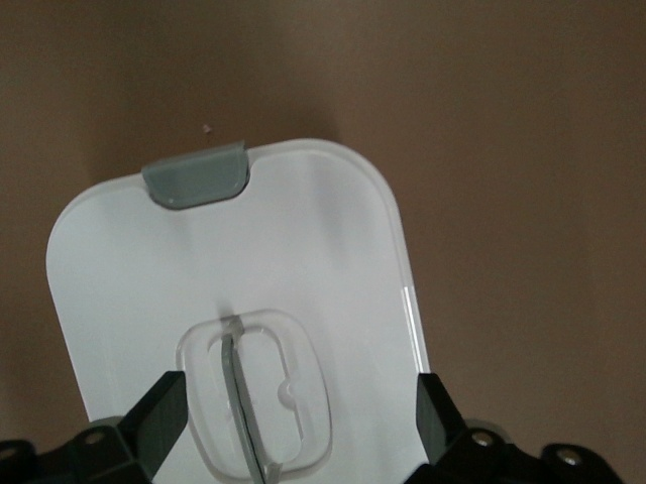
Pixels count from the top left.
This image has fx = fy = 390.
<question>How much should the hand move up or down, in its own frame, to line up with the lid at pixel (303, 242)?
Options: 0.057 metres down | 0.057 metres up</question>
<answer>0.057 metres up</answer>
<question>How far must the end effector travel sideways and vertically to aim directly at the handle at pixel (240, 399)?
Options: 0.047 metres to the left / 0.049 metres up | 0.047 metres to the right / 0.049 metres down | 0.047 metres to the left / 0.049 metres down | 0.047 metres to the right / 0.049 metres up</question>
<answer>0.047 metres to the left / 0.049 metres down</answer>
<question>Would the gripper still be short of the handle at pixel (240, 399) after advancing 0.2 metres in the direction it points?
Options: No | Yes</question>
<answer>No</answer>
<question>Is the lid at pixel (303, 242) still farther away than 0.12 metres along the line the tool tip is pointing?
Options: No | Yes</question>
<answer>No</answer>
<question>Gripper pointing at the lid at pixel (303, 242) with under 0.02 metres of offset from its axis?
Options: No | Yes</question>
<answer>No</answer>
